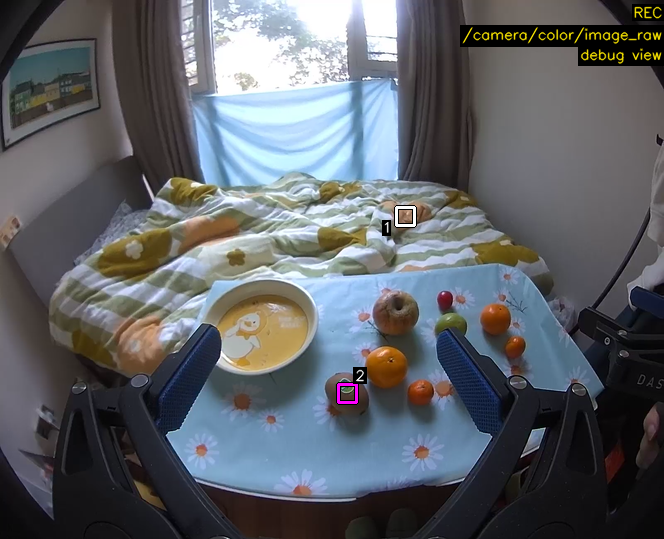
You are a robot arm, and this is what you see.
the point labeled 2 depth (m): 0.28
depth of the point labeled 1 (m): 1.02
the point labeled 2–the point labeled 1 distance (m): 0.85
